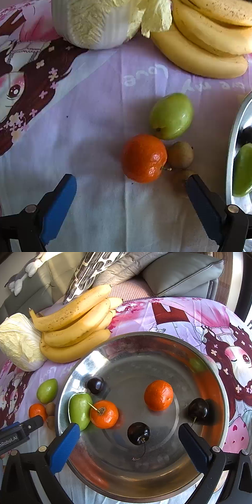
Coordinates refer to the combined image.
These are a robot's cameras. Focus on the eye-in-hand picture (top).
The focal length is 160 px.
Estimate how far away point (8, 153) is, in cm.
13.8
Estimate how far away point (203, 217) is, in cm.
8.0
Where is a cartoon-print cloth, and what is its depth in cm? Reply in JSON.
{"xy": [79, 111], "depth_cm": 15.4}
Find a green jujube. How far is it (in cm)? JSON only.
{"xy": [170, 116], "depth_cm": 12.8}
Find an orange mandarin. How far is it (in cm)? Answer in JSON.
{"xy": [145, 158], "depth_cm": 11.7}
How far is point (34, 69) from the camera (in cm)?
16.7
